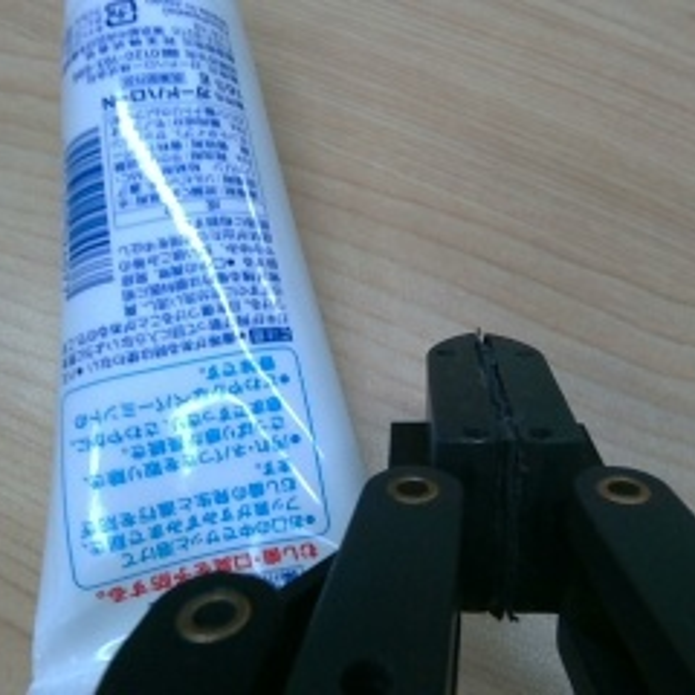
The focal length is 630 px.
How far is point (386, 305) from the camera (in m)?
0.14
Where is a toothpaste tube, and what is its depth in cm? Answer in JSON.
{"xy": [160, 273], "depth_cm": 10.7}
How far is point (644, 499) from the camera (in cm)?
6.9
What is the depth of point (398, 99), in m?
0.17
